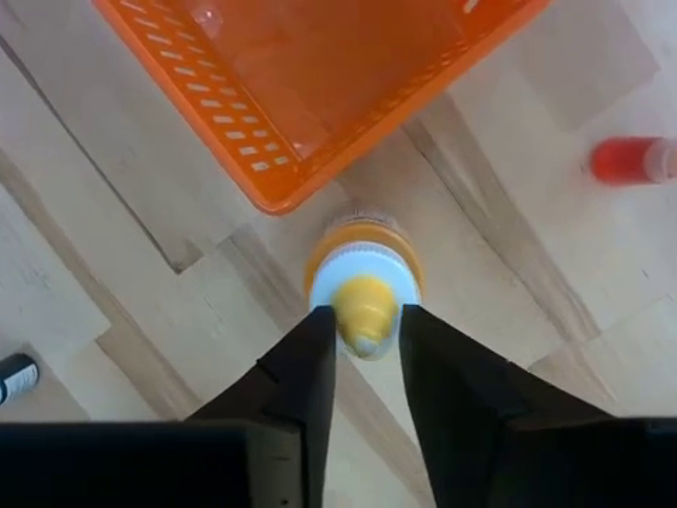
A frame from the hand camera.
The Euclidean distance from the gripper fingertips to the small yellow-and-white bottle is 14 mm.
The Euclidean distance from the gripper fingertips to the orange basket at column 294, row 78 is 131 mm.
